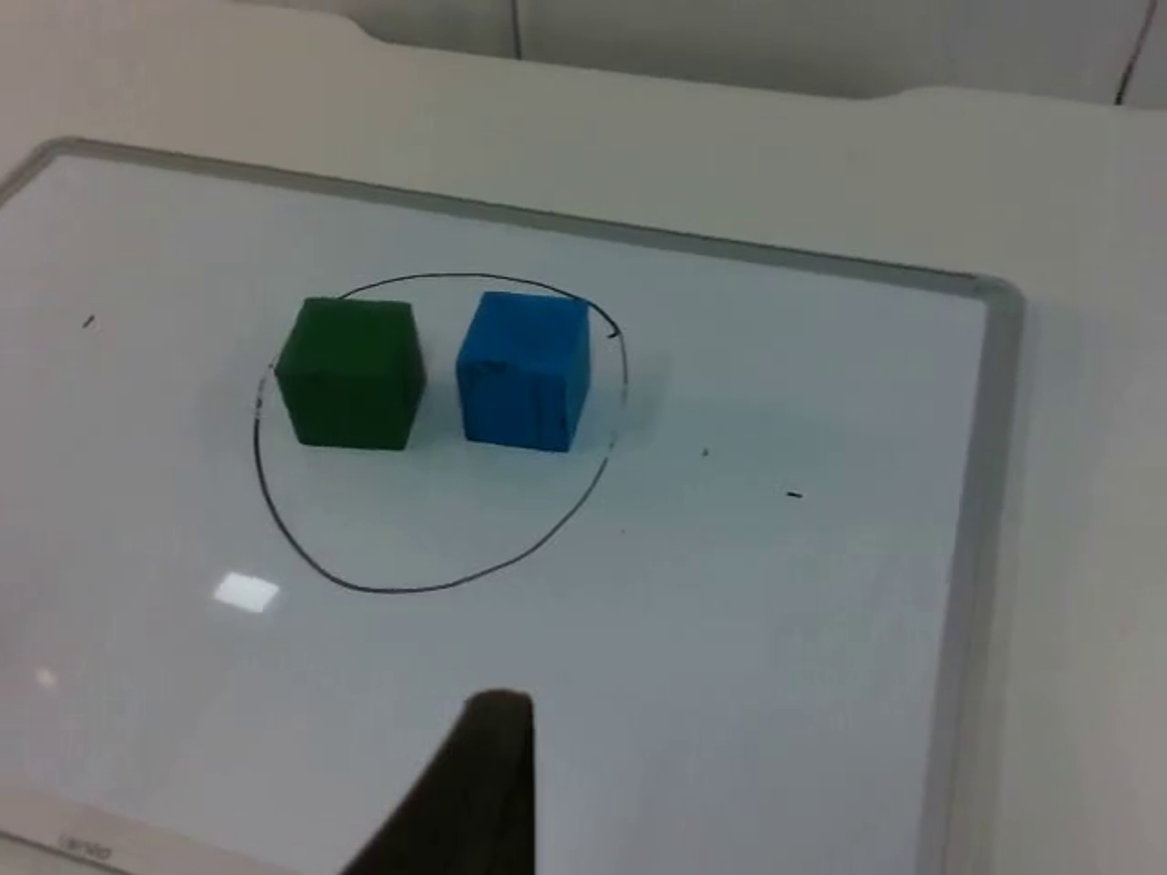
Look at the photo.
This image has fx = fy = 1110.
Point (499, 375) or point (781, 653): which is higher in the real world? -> point (499, 375)
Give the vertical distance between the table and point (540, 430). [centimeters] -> 1.6 centimetres
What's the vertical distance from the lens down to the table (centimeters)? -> 37.7 centimetres
